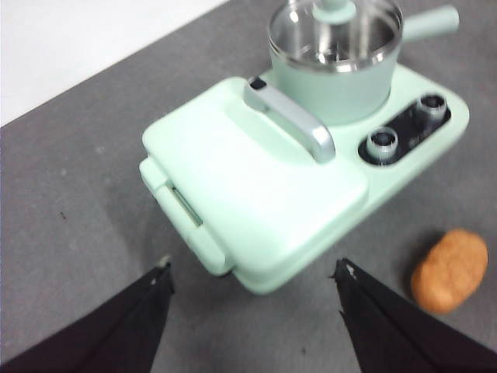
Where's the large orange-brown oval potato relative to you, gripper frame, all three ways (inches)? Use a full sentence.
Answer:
The fingertips will meet the large orange-brown oval potato after a gripper-frame move of 7.4 inches right, 4.9 inches down and 7.3 inches forward.
